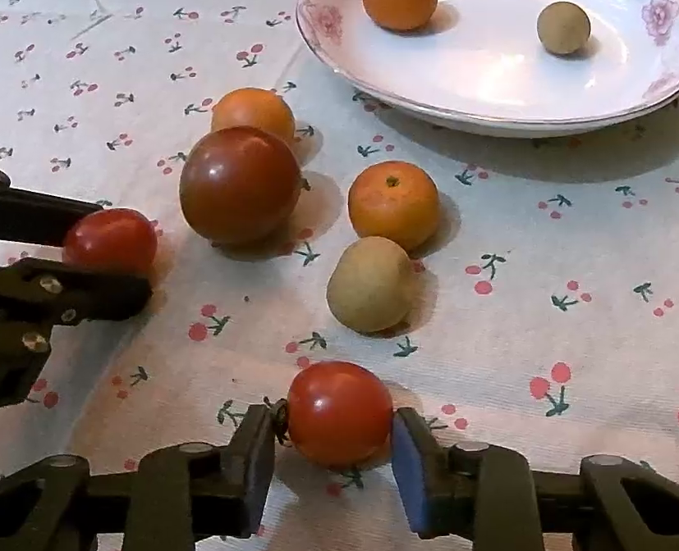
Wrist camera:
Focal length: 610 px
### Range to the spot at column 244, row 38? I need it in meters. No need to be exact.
Roughly 0.30 m

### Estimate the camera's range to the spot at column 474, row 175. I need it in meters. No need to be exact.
Roughly 0.23 m

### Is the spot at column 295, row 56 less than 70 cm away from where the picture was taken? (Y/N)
Y

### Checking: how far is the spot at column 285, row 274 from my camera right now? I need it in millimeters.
Roughly 211 mm

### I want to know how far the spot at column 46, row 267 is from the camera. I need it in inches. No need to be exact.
Roughly 6 in

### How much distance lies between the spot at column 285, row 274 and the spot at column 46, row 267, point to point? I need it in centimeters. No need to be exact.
Roughly 8 cm

